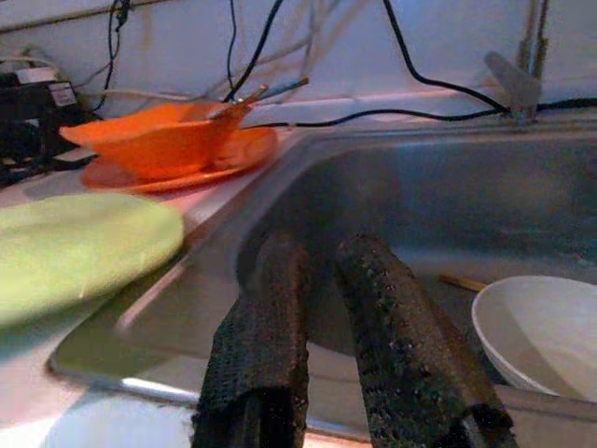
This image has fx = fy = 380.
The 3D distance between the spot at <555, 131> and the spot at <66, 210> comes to forty-nine centimetres.
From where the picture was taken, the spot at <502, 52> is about forty-five centimetres away.
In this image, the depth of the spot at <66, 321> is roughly nineteen centimetres.
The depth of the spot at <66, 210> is thirty-one centimetres.
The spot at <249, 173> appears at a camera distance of thirty-nine centimetres.
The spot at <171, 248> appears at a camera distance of twenty-three centimetres.
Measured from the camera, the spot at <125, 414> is fourteen centimetres away.
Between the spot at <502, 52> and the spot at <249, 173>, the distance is thirty-four centimetres.
